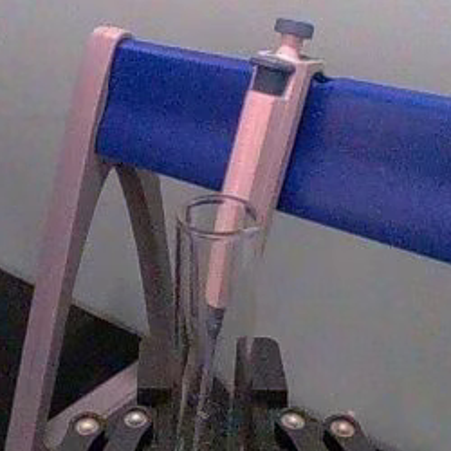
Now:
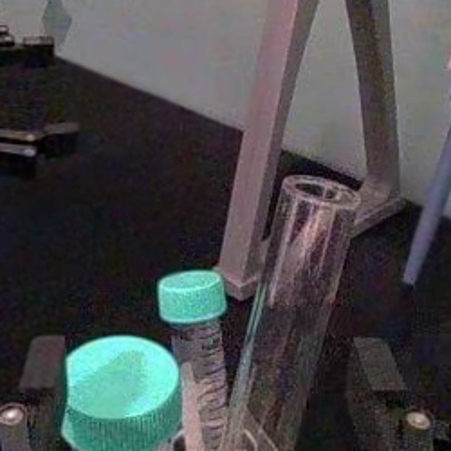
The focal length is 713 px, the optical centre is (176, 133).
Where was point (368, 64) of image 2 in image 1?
[146, 247]
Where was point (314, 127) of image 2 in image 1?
[105, 287]
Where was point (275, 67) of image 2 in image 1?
[55, 268]
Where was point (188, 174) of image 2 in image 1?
out of view
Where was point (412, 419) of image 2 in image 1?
on the gripper
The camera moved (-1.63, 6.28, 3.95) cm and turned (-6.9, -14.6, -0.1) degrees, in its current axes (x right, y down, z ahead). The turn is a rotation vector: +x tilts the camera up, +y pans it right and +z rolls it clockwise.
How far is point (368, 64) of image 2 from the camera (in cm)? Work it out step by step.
Same point in image 1: (146, 247)
Lens distortion: small
With the camera's turn undone = (146, 247) rotated by (6.9, 14.6, 0.1) degrees = (329, 161)
Disparity in y = 161 - 64 = 97 px
Pixels from centre = 161 - 133 = 28 px
Depth = (focal length * move down - pixels from centre * move ahead) / disparity = (713 * 6.28 - 28 * 3.95) / 97 = (4477.64 - 110.6) / 97 = 4367.04 / 97 = 45.0 cm
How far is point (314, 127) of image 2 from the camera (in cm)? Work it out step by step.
Same point in image 1: (105, 287)
Lens distortion: small
With the camera's turn undone = (105, 287) rotated by (6.9, 14.6, 0.1) degrees = (287, 199)
Disparity in y = 199 - 127 = 72 px
Pixels from centre = 199 - 133 = 66 px
Depth = (focal length * move down - pixels from centre * move ahead) / disparity = (713 * 6.28 - 66 * 3.95) / 72 = (4477.64 - 260.7) / 72 = 4216.94 / 72 = 58.6 cm
